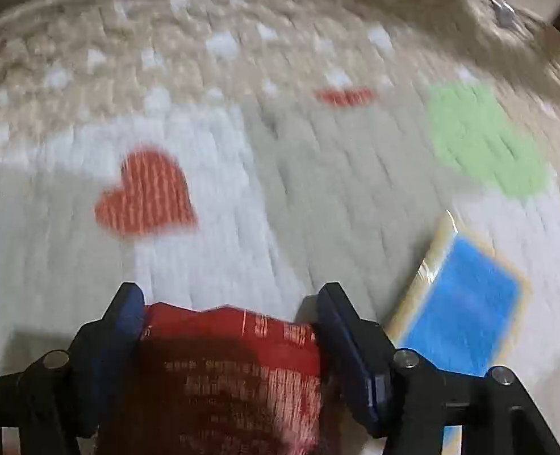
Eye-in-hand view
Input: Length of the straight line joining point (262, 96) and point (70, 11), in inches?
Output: Approx. 4.5 in.
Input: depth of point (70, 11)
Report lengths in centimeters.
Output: Approx. 13.3 cm.
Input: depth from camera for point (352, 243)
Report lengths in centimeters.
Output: Approx. 14.3 cm.
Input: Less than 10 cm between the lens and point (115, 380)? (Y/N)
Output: Y.
